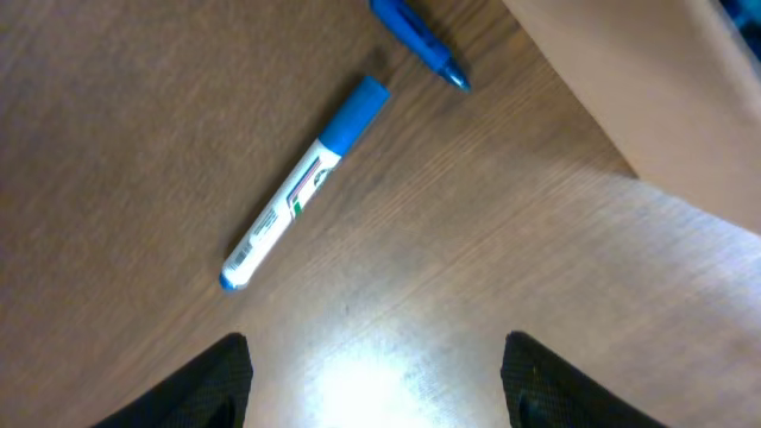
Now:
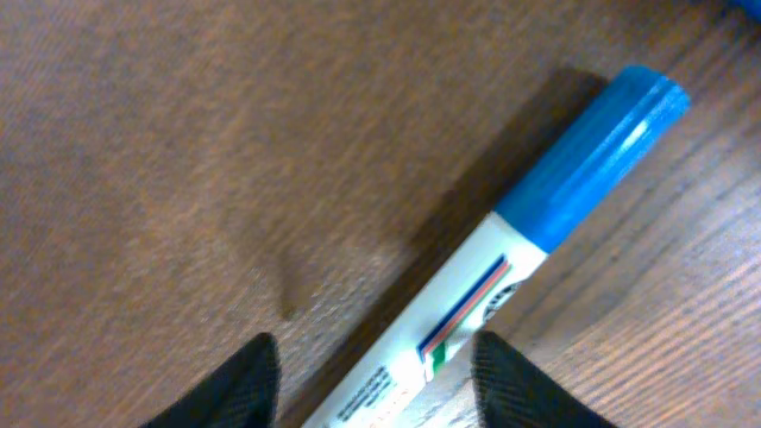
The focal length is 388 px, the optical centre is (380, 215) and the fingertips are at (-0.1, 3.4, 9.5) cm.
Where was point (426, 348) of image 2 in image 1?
[289, 199]
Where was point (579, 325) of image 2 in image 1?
[365, 191]
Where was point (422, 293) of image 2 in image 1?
[288, 175]
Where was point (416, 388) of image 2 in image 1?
[288, 219]
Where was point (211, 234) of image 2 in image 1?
[183, 150]
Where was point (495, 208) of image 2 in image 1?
[317, 136]
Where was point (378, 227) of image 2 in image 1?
[269, 146]
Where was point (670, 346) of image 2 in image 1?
[403, 199]
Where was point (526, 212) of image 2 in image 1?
[329, 138]
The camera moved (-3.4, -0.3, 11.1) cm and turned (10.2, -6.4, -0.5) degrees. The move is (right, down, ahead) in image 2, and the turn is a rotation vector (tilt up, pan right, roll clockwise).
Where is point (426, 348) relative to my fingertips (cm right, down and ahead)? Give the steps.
Same point in image 1: (289, 199)
Lens distortion: small
With the camera's turn undone = (289, 199) rotated by (-10.2, 6.4, 0.5) degrees = (333, 268)
Parallax in x = 333 - 426 = -93 px
Pixels from centre = 333 - 380 = -47 px
Depth = (focal length * move right - pixels from centre * move ahead) / parallax = (388 * (-3.4) - (-47) * 11.1) / (-93) = (-1319.2 - (-521.7)) / (-93) = -797.5 / (-93) = 8.6 cm
Right of the camera = (x - centre x) * depth / focal length = (426 - 380) * 8.6 / 388 = 1.0 cm
Down from the camera = (y - centre y) * depth / focal length = (348 - 215) * 8.6 / 388 = 2.9 cm
Offset = (right, down, depth) - fingertips = (1.0, 2.9, 8.6) - (-0.1, 3.4, 9.5) = (1.1, -0.5, -0.9) cm
Between the fingers? yes
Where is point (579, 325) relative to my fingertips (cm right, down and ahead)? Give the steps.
Same point in image 1: (365, 191)
Lens distortion: small
With the camera's turn undone = (365, 191) rotated by (-10.2, 6.4, 0.5) degrees = (408, 260)
Parallax in x = 408 - 579 = -171 px
Pixels from centre = 408 - 380 = 28 px
Depth = (focal length * move right - pixels from centre * move ahead) / parallax = (388 * (-3.4) - 28 * 11.1) / (-171) = (-1319.2 - 310.8) / (-171) = -1630 / (-171) = 9.5 cm
Right of the camera = (x - centre x) * depth / focal length = (579 - 380) * 9.5 / 388 = 4.9 cm
Down from the camera = (y - centre y) * depth / focal length = (325 - 215) * 9.5 / 388 = 2.7 cm
Offset = (right, down, depth) - fingertips = (4.9, 2.7, 9.5) - (-0.1, 3.4, 9.5) = (5.0, -0.7, 0.0) cm
Between the fingers? no
